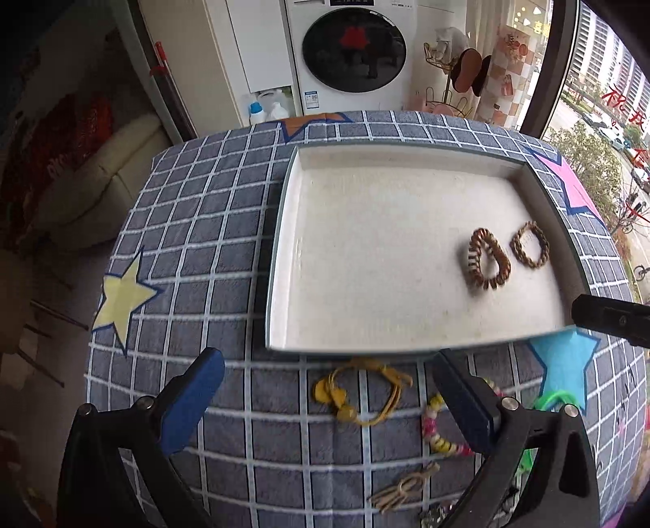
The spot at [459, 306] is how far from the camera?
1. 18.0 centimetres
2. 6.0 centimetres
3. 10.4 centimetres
1.
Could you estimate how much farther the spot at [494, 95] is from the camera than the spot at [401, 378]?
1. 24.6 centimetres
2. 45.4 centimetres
2.
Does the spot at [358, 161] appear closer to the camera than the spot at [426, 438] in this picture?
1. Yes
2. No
2.
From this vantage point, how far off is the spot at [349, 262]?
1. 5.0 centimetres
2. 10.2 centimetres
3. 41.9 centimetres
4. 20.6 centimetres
4.
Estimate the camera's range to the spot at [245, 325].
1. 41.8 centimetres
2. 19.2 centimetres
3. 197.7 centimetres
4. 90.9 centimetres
2.
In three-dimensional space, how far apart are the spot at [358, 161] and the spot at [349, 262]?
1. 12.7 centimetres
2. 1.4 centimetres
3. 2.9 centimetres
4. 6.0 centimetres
1.
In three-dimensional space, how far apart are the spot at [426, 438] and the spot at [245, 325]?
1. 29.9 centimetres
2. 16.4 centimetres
2.
